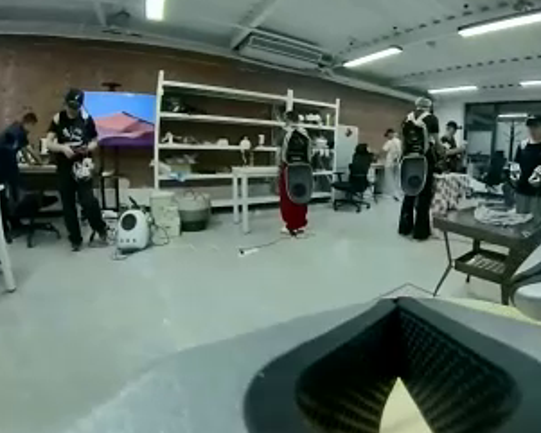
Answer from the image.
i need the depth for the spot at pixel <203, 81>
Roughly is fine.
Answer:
approximately 435 cm
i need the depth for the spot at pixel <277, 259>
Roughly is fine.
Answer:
approximately 275 cm
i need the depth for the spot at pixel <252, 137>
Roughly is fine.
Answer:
approximately 469 cm
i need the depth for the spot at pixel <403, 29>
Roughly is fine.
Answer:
approximately 293 cm
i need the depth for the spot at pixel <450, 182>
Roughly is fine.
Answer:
approximately 269 cm
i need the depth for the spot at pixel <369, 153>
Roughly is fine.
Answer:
approximately 433 cm
